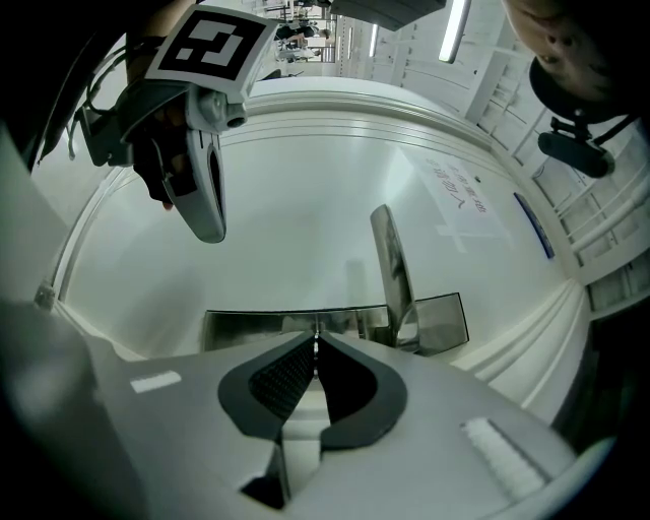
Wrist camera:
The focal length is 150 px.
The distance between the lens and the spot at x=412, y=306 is 10.1 cm.
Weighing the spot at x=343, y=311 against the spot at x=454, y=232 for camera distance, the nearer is the spot at x=343, y=311.
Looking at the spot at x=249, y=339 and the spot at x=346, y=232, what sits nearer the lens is the spot at x=249, y=339.
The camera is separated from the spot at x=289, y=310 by 16.3 cm.
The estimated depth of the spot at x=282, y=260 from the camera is 19.1 cm.
